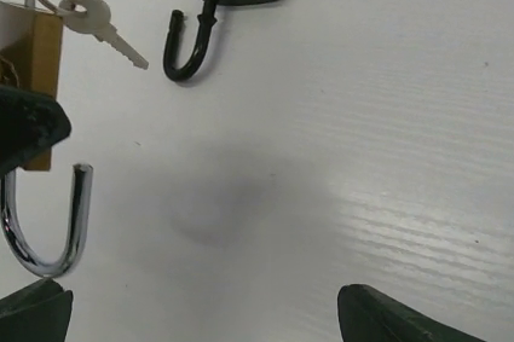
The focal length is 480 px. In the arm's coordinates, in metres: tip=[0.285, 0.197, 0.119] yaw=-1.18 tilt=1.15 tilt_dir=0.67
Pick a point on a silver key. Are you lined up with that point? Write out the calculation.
Silver key: at (93, 22)
Going straight down, the gripper lands at: (320, 305)
Error right in the picture ~ -0.031 m
Error up in the picture ~ 0.092 m
Picture right, in the arm's axes = (cos(yaw), sin(yaw)) = (cos(-1.18), sin(-1.18)) = (0.381, -0.925)
Picture up, in the arm's axes = (-sin(yaw), cos(yaw)) = (0.925, 0.381)
Move = error right * picture right + error up * picture up = -0.031 * (0.381, -0.925) + 0.092 * (0.925, 0.381) = (0.073, 0.064) m
Goal = tip + move = (0.285, 0.197) + (0.073, 0.064) = (0.358, 0.261) m
Length of the move = sqrt(0.073**2 + 0.064**2) = 0.097 m
Lined up (within 0.02 m)? 0.097 >= 0.02, so no
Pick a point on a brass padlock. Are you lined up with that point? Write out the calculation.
Brass padlock: at (28, 59)
Going straight down, the gripper lands at: (320, 305)
Error right in the picture ~ -0.036 m
Error up in the picture ~ 0.069 m
Picture right, in the arm's axes = (cos(yaw), sin(yaw)) = (cos(-1.18), sin(-1.18)) = (0.381, -0.925)
Picture up, in the arm's axes = (-sin(yaw), cos(yaw)) = (0.925, 0.381)
Move = error right * picture right + error up * picture up = -0.036 * (0.381, -0.925) + 0.069 * (0.925, 0.381) = (0.050, 0.060) m
Goal = tip + move = (0.285, 0.197) + (0.050, 0.060) = (0.335, 0.257) m
Length of the move = sqrt(0.050**2 + 0.060**2) = 0.078 m
Lined up (within 0.02 m)? 0.078 >= 0.02, so no
